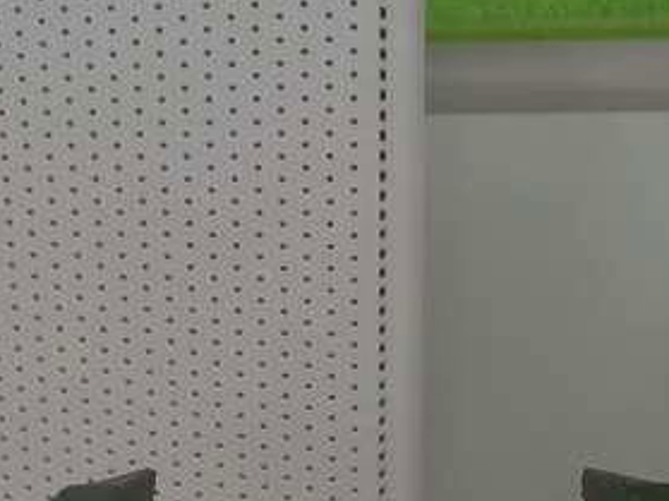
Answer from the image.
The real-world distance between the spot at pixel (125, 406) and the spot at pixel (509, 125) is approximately 0.641 m.
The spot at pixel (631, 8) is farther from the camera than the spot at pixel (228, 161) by 0.448 m.
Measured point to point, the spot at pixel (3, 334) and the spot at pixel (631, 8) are 0.806 m apart.
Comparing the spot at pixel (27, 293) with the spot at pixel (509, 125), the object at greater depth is the spot at pixel (509, 125).
